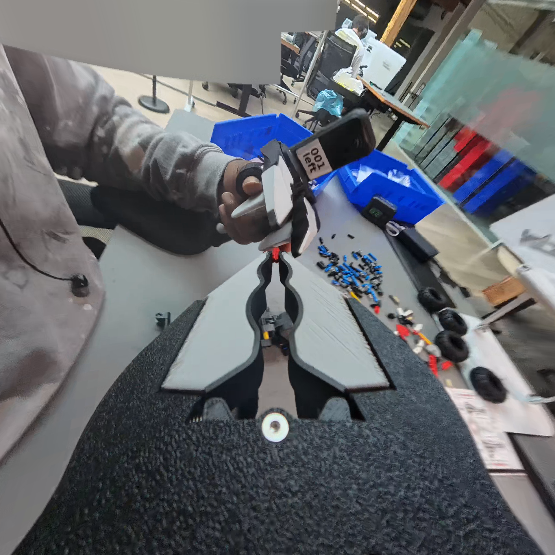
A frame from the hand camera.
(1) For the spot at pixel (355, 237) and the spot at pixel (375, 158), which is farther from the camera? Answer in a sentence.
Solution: The more distant is the spot at pixel (375, 158).
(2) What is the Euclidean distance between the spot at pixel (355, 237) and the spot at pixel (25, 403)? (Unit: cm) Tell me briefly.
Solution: Estimated: 57.7 centimeters.
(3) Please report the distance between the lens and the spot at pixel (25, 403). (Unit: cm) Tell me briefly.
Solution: 17.9 centimeters or so.
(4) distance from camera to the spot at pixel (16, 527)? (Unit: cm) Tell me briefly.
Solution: Roughly 15.2 centimeters.
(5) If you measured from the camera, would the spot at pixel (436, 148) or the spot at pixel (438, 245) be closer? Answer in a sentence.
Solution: I'd say the spot at pixel (438, 245).
